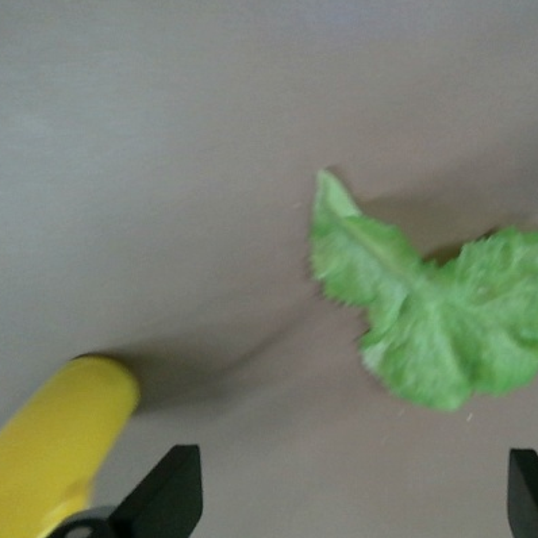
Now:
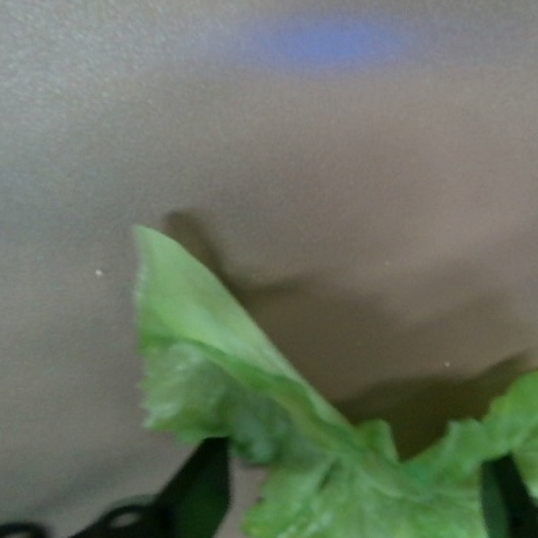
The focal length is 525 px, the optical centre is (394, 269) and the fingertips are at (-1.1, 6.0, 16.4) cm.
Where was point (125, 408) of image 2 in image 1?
[301, 282]
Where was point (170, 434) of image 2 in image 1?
[323, 292]
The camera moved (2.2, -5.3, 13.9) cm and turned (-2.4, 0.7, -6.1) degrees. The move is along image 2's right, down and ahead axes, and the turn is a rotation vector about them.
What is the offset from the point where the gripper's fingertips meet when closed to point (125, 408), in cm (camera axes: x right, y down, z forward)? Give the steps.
In image 1: (301, 282)
Lens distortion: small
Corrected for the turn = (301, 282) rotated by (2.4, -0.7, 6.1) degrees = (295, 250)
Disparity in x = 295 - 125 = 170 px
Pixels from centre = 295 - 394 = -99 px
Depth = (focal length * move right - pixels from centre * move ahead) / disparity = (525 * 2.2 - (-99) * 13.9) / 170 = (1155 - (-1376.1)) / 170 = 2531.1 / 170 = 14.9 cm
Right of the camera = (x - centre x) * depth / focal length = (125 - 394) * 14.9 / 525 = -7.6 cm
Down from the camera = (y - centre y) * depth / focal length = (408 - 269) * 14.9 / 525 = 3.9 cm
Offset = (right, down, depth) - fingertips = (-7.6, 3.9, 14.9) - (-1.1, 6.0, 16.4) = (-6.5, -2.1, -1.5) cm
Between the fingers? no
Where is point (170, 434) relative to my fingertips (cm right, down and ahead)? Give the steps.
In image 1: (323, 292)
Lens distortion: small
Corrected for the turn = (323, 292) rotated by (2.4, -0.7, 6.1) degrees = (316, 262)
Disparity in y = 262 - 434 = -172 px
Pixels from centre = 262 - 269 = -7 px
Depth = (focal length * move down - pixels from centre * move ahead) / disparity = (525 * (-5.3) - (-7) * 13.9) / (-172) = (-2782.5 - (-97.3)) / (-172) = -2685.2 / (-172) = 15.6 cm
Right of the camera = (x - centre x) * depth / focal length = (170 - 394) * 15.6 / 525 = -6.7 cm
Down from the camera = (y - centre y) * depth / focal length = (434 - 269) * 15.6 / 525 = 4.9 cm
Offset = (right, down, depth) - fingertips = (-6.7, 4.9, 15.6) - (-1.1, 6.0, 16.4) = (-5.6, -1.1, -0.8) cm
Between the fingers? no
